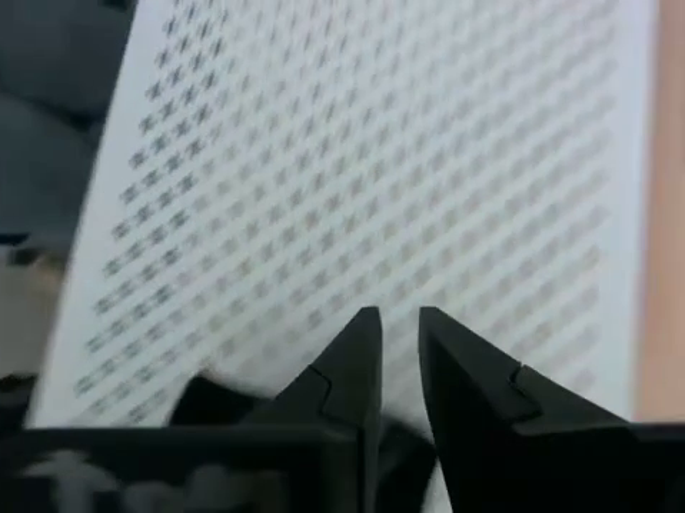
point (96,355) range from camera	19cm
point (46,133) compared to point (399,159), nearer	point (399,159)
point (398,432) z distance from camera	17cm
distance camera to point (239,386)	18cm
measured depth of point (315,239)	19cm
